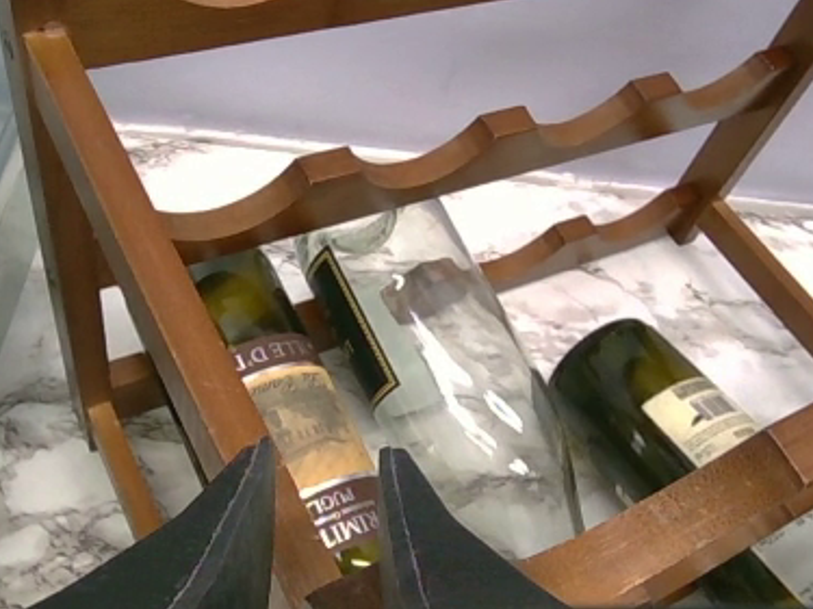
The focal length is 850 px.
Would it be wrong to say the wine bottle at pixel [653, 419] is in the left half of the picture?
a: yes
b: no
a: yes
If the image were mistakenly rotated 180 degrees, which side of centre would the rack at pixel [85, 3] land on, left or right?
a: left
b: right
b: right
